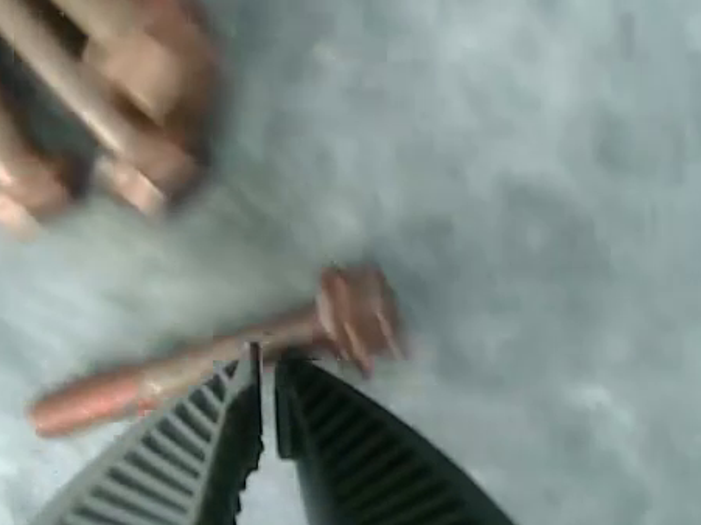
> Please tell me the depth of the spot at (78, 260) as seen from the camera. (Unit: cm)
~13.7 cm
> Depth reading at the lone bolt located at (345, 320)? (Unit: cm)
~12.9 cm
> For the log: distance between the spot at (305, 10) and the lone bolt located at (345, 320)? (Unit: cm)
~5.5 cm
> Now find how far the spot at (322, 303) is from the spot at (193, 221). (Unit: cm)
~2.9 cm
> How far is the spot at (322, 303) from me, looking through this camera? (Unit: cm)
~13.1 cm
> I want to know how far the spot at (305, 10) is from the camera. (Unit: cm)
~12.2 cm
